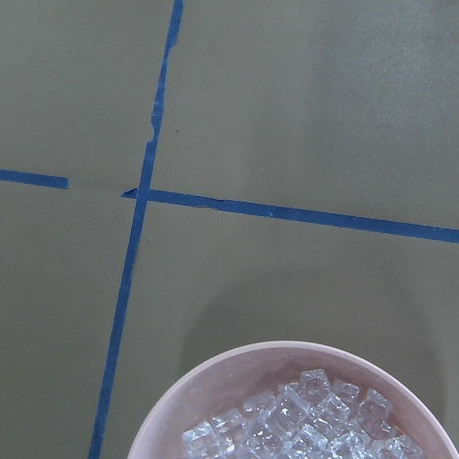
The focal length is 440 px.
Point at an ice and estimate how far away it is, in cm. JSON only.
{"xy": [201, 440], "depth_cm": 30.9}
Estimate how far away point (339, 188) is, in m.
0.35
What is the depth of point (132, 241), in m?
0.38
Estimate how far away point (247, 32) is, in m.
0.38
